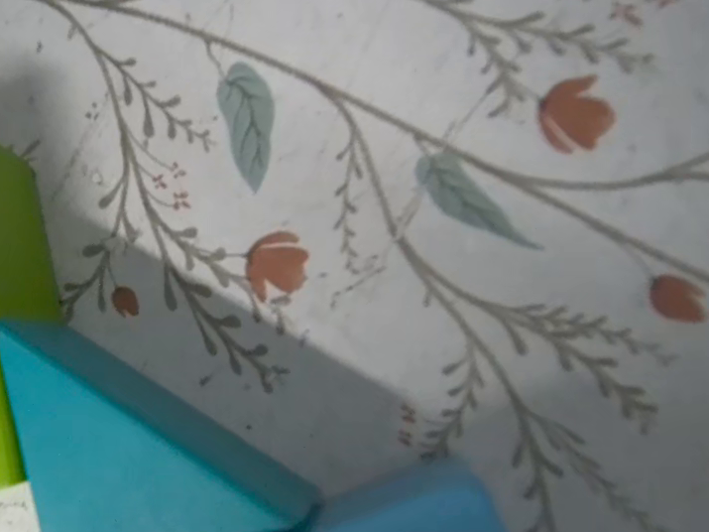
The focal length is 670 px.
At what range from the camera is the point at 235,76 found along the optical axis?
0.132 metres

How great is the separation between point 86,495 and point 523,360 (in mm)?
74

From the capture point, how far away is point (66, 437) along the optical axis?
0.094 meters

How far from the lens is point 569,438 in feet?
0.397

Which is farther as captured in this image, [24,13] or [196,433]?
[24,13]

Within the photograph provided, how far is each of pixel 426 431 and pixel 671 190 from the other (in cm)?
5.2

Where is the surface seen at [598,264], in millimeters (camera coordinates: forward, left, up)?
(125, -36, 0)

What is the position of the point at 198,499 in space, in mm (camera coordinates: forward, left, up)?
(92, 22, -31)

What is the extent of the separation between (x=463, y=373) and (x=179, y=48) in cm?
7.9

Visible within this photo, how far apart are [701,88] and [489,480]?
0.067 metres

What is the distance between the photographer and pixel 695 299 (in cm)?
12.4

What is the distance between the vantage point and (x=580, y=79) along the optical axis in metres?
0.129

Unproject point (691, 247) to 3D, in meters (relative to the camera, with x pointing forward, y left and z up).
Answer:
(0.125, -0.049, 0.002)

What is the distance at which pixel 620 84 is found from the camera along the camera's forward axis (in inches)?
5.08

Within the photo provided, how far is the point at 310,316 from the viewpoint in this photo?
12.5 centimetres

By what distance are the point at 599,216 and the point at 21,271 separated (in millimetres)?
99

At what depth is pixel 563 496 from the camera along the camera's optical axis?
120 millimetres

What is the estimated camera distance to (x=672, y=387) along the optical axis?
0.400 ft

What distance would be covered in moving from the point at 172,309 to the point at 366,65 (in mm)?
55

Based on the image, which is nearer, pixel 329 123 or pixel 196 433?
pixel 196 433

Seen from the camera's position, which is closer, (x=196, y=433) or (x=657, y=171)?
(x=196, y=433)
